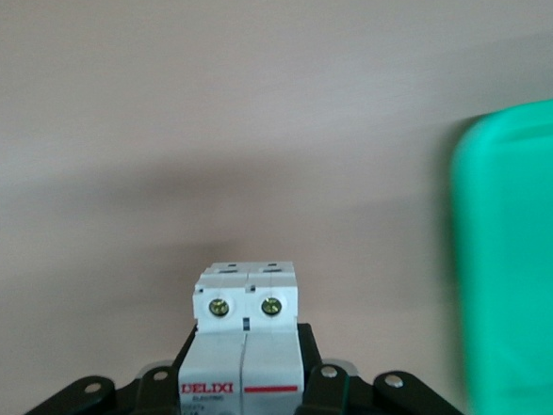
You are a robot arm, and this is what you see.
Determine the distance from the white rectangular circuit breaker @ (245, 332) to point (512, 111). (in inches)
8.1
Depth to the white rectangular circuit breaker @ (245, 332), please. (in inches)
4.9
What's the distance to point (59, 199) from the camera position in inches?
9.8
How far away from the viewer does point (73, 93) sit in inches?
9.3
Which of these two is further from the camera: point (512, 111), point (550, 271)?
point (550, 271)
